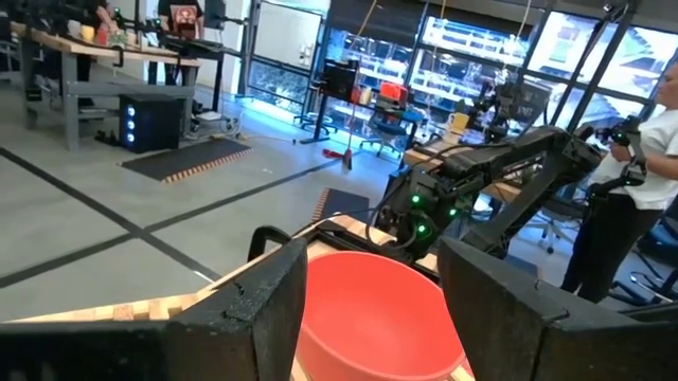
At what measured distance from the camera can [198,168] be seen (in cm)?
308.5

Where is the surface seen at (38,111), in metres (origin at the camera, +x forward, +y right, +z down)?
(3.322, -2.976, -0.807)

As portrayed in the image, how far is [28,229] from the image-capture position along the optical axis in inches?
71.01

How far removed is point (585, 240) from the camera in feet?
6.680

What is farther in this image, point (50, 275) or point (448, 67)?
point (448, 67)

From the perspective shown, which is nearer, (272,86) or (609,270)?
(609,270)

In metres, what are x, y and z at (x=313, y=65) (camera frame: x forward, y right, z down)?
(4.861, -0.416, -1.832)

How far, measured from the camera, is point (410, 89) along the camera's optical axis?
4619 millimetres

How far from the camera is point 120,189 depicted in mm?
2413

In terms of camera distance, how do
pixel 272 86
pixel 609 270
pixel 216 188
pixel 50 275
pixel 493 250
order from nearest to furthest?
pixel 493 250 → pixel 50 275 → pixel 609 270 → pixel 216 188 → pixel 272 86

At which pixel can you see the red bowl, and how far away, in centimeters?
(370,307), 35.8 centimeters

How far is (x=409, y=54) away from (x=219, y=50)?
242.2cm

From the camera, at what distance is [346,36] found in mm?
4752

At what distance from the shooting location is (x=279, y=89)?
16.724 ft

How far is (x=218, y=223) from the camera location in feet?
7.690

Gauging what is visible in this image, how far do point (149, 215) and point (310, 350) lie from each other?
2322 millimetres

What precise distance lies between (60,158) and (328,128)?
3168 millimetres

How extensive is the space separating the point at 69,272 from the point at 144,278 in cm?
32.4
